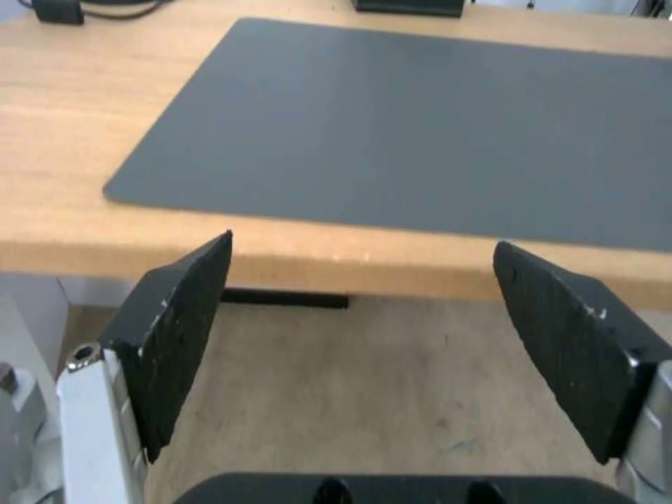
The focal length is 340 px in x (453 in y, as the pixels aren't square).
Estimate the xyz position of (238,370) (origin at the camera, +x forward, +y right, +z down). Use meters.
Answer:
(1.054, -0.290, 0.264)

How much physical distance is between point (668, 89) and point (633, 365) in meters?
0.56

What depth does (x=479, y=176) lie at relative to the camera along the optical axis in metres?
0.30

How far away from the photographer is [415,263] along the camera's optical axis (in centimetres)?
23.9

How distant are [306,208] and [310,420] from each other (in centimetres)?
80.9

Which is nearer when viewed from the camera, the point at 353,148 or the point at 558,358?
the point at 558,358

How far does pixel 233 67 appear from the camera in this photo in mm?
411

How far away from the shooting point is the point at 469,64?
1.517 feet

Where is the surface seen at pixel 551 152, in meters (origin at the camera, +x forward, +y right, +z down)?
(0.333, 0.215, -0.077)

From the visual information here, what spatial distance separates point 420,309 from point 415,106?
3.102 ft

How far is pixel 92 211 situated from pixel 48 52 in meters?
0.29

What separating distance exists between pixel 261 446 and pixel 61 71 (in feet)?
2.52

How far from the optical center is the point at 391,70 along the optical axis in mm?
428

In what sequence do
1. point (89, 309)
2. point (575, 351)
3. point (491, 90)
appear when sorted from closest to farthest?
1. point (575, 351)
2. point (491, 90)
3. point (89, 309)

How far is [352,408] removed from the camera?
1002mm

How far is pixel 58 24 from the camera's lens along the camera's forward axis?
0.48m

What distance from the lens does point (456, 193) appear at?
28.0cm

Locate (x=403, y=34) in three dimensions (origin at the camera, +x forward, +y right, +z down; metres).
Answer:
(0.521, 0.108, -0.254)

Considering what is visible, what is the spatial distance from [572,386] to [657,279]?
238 millimetres

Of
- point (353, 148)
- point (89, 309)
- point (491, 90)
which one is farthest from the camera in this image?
point (89, 309)

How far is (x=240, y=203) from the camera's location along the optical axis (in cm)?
25.9

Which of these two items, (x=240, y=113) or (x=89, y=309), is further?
(x=89, y=309)
